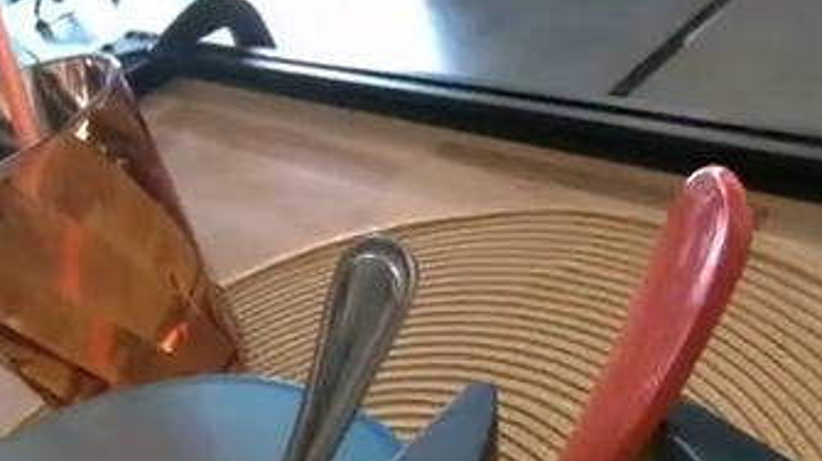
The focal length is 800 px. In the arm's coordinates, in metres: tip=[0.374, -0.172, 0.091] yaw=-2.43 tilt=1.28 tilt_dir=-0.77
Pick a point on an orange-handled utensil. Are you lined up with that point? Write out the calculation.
Orange-handled utensil: pixel (671, 310)
Going straight down, the gripper lands: below the image
Gap right in the image ≈ 0.015 m
Gap up in the image ≈ -0.002 m
Image right, in the arm's axes = (cos(yaw), sin(yaw)) = (cos(-2.43), sin(-2.43)) = (-0.757, -0.653)
Image up, in the arm's axes = (-sin(yaw), cos(yaw)) = (0.653, -0.757)
Move = gap right × image right + gap up × image up = 0.015 × (-0.757, -0.653) + (-0.002) × (0.653, -0.757) = (-0.013, -0.008) m
Goal = tip + move = (0.374, -0.172) + (-0.013, -0.008) = (0.361, -0.180) m
Distance to move = √((-0.013)² + (-0.008)²) = 0.015 m
Lined up (within 0.02 m)? 0.015 < 0.02, so yes
